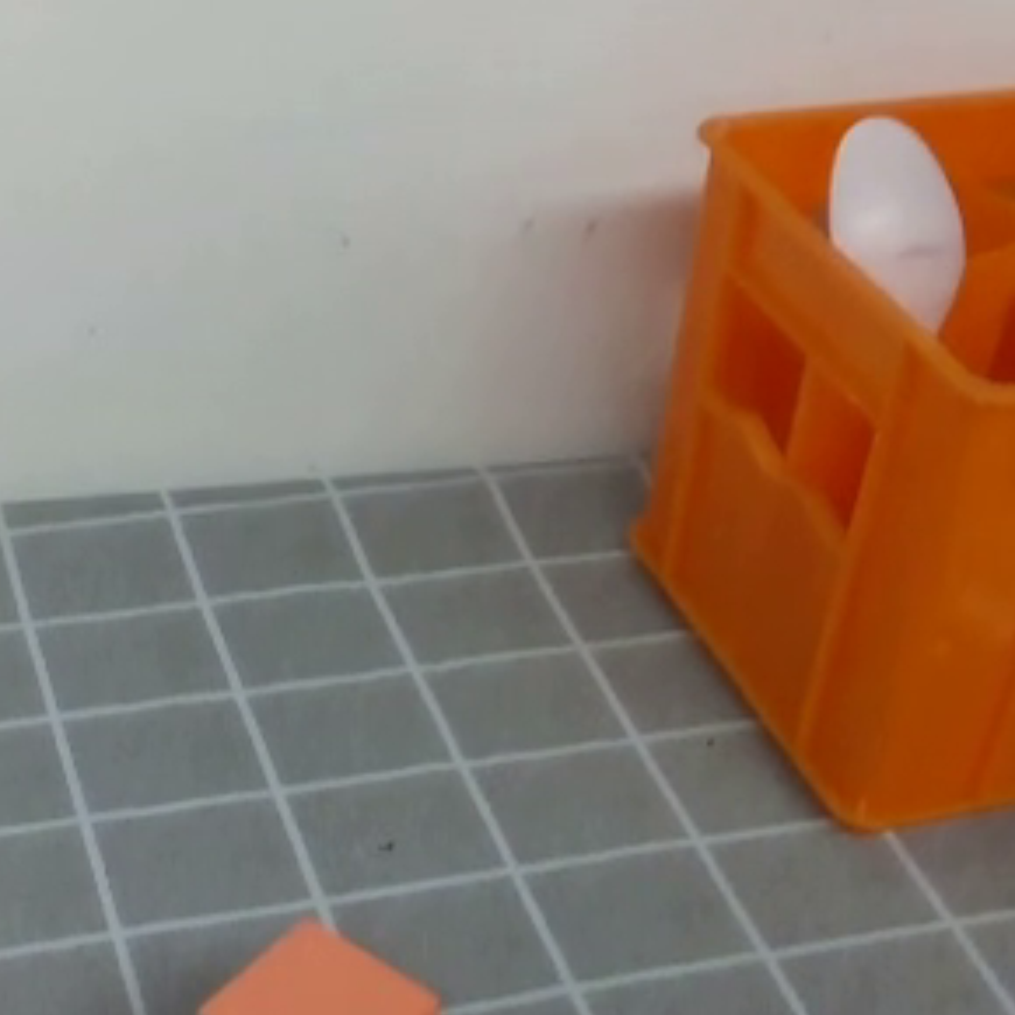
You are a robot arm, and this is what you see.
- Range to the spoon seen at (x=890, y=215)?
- About 0.521 m.
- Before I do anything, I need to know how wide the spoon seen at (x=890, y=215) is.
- About 0.042 m.
